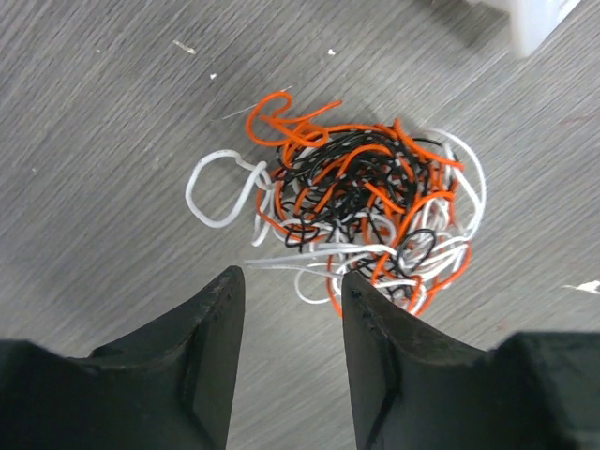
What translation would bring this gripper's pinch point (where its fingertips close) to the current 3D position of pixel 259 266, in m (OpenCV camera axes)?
(-0.019, 0.004, 0.073)

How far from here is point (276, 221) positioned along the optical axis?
199 millimetres

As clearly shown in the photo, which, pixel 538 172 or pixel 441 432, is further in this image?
pixel 538 172

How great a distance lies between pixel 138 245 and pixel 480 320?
0.645 feet

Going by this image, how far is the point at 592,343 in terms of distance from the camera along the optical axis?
0.035 metres

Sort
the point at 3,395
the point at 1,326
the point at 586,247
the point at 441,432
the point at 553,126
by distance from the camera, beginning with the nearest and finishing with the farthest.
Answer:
1. the point at 3,395
2. the point at 441,432
3. the point at 553,126
4. the point at 586,247
5. the point at 1,326

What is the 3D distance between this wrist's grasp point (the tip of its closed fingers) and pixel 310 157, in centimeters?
6.1

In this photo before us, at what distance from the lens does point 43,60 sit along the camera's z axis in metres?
0.189

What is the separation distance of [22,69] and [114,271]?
109 millimetres

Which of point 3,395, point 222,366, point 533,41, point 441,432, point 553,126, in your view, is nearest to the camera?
point 3,395

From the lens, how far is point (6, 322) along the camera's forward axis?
237mm

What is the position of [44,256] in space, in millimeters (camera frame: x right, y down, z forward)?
(-142, 17, 222)

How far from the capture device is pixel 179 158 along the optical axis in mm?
203

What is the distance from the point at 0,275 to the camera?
0.226 meters

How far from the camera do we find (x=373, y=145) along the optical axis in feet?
0.549

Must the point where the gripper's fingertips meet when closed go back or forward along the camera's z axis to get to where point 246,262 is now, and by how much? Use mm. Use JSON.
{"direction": "forward", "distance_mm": 72}

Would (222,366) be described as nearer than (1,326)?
Yes

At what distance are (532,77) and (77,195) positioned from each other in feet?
0.761

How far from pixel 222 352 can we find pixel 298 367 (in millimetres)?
153

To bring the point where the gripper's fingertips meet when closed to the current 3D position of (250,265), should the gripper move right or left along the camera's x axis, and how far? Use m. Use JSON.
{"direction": "left", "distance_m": 0.024}

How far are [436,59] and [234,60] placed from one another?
93 millimetres

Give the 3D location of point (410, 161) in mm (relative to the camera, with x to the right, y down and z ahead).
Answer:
(45, -26, 166)

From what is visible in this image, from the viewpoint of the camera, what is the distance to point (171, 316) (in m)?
0.099

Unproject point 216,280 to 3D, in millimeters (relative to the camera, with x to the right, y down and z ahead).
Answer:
(-27, 18, 130)

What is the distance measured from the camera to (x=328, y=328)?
0.235 m

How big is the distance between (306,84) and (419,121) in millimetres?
57

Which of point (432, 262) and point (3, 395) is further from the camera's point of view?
point (432, 262)
